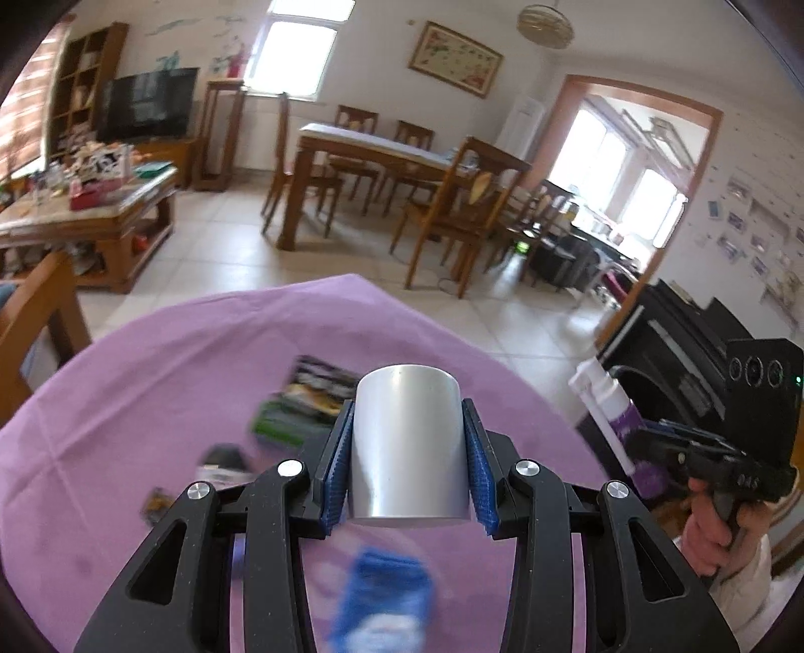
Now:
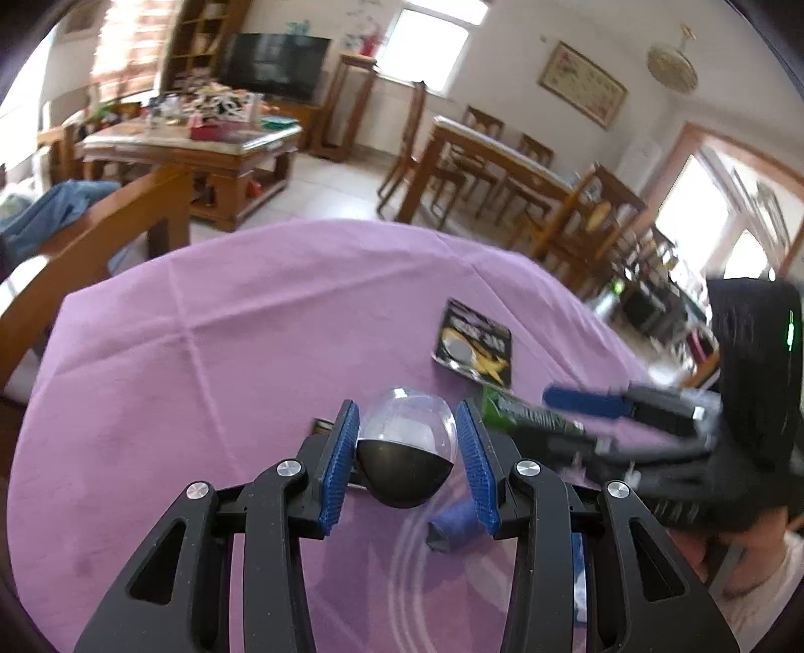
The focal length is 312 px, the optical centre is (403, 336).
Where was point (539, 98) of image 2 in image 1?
[412, 82]
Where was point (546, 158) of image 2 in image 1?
[427, 139]
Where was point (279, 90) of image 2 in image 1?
[157, 128]
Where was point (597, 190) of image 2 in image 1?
[474, 162]
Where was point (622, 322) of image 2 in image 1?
[532, 280]
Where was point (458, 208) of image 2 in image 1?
[342, 209]
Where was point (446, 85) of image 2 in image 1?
[317, 88]
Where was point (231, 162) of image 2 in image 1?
[111, 225]
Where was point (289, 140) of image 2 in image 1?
[165, 185]
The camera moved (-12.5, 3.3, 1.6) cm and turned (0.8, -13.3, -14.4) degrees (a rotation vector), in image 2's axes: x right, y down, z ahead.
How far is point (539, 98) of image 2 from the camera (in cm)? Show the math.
Same point in image 1: (412, 82)
Lens distortion: too large to triangulate
Estimated depth ≈ 224.8 cm
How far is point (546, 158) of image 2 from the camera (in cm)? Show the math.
Same point in image 1: (427, 139)
Lens distortion: too large to triangulate
Estimated depth ≈ 264.9 cm
